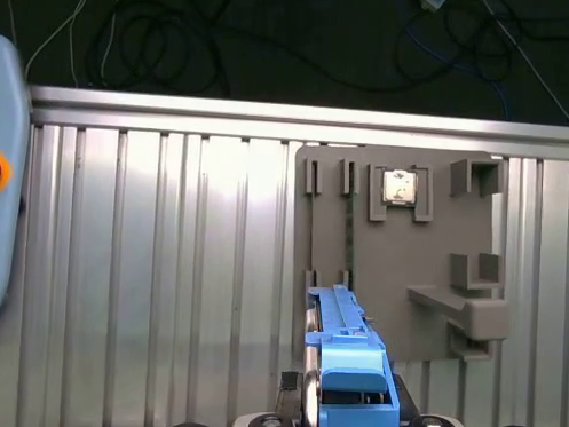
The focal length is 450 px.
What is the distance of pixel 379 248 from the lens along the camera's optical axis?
1.480 ft

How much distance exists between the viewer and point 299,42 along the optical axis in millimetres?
1250

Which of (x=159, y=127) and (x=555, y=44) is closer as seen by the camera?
(x=159, y=127)

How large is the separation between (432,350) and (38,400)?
388 mm

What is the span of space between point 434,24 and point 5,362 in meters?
1.268

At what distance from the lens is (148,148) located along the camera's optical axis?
452mm

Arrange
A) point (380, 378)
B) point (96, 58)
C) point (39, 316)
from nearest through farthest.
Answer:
1. point (380, 378)
2. point (39, 316)
3. point (96, 58)

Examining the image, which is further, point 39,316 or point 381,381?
point 39,316

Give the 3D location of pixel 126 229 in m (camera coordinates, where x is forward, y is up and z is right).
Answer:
(0.449, -0.016, -0.153)

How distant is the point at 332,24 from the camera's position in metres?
1.253

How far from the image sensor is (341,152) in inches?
17.72

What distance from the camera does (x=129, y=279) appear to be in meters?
0.449

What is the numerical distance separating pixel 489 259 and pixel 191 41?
1.057 m

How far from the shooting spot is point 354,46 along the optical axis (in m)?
1.254

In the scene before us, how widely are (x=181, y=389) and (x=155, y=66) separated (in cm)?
100.2

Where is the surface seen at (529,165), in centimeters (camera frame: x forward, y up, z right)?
(46.9, 5.2, 26.3)

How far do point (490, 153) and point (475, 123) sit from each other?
0.037 meters

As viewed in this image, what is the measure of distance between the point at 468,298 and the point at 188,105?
34.4 centimetres

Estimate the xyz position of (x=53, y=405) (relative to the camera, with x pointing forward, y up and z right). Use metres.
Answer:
(0.444, -0.184, -0.221)

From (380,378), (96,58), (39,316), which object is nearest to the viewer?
(380,378)

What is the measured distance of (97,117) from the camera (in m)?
0.450

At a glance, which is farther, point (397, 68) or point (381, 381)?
point (397, 68)

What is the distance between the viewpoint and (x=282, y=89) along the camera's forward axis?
49.13 inches
